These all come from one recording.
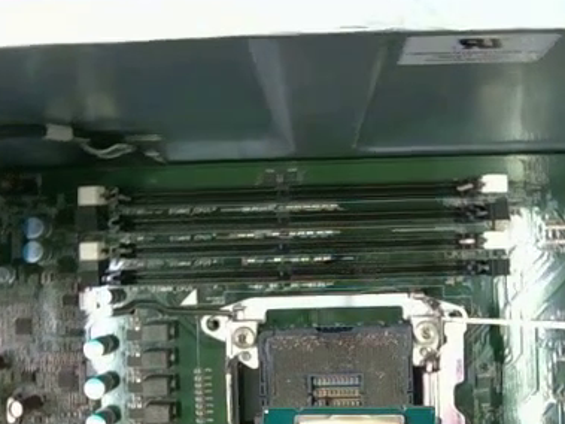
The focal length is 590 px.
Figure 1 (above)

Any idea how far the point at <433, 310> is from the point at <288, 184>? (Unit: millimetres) 74mm
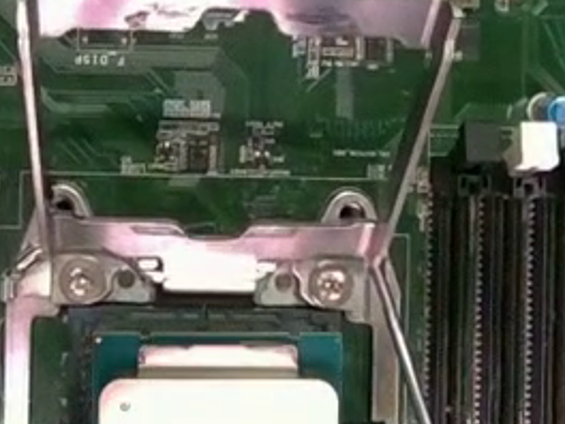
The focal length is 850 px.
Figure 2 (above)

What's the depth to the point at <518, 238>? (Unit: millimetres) 172mm
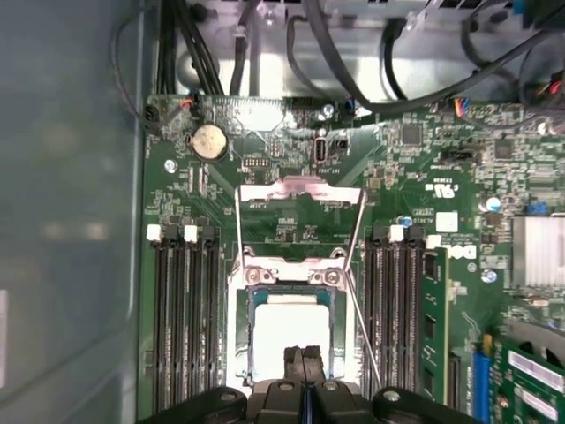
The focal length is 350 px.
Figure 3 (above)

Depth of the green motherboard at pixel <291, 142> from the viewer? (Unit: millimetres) 213mm
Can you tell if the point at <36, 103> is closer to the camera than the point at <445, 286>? yes
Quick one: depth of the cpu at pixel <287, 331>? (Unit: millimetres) 201mm
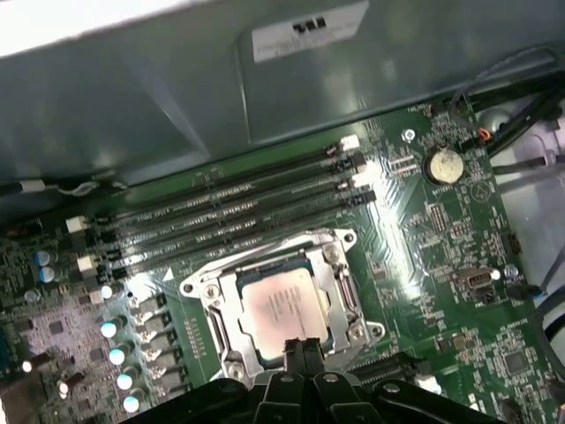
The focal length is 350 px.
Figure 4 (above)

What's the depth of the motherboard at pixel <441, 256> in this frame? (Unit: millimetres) 204mm
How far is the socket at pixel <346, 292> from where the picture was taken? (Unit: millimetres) 194mm
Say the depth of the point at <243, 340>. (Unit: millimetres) 189mm
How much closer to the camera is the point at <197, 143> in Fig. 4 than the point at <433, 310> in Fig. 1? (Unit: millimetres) 60mm
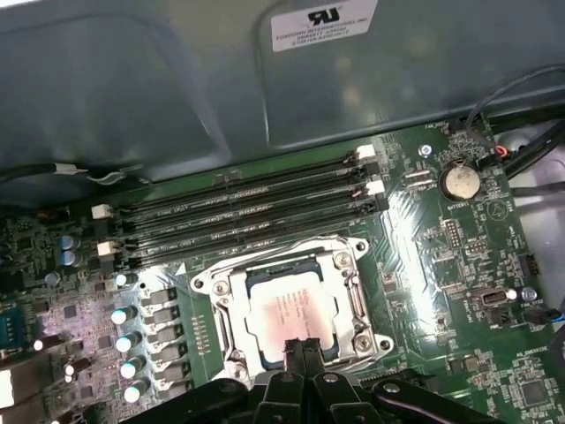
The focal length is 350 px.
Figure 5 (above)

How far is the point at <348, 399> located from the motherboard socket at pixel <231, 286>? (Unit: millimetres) 107mm
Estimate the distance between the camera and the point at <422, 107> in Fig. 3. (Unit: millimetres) 216mm
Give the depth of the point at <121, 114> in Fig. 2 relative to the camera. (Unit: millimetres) 161mm
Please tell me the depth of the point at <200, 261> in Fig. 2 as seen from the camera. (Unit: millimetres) 160mm
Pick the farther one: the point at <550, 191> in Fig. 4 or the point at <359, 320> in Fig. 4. the point at <550, 191> in Fig. 4
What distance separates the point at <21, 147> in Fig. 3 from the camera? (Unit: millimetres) 113mm
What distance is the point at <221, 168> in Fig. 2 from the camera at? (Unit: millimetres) 165mm
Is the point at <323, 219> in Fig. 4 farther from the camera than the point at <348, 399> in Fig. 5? yes
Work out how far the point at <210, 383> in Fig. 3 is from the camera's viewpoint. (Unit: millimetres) 206mm
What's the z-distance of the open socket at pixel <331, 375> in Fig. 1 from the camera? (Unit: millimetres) 223mm
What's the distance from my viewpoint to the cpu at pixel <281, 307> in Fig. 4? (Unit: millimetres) 189mm
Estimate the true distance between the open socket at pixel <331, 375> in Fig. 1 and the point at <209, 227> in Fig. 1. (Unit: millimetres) 74mm
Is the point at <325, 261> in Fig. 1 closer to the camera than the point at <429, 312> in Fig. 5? no
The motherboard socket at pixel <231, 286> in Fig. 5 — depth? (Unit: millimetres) 192mm
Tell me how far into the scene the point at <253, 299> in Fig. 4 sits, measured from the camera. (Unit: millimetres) 189mm
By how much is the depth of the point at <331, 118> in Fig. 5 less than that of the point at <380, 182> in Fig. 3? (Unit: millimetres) 38mm
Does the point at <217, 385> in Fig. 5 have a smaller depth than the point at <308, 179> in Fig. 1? yes
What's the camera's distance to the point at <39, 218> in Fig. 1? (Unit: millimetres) 230mm
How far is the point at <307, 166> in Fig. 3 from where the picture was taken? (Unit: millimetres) 213mm
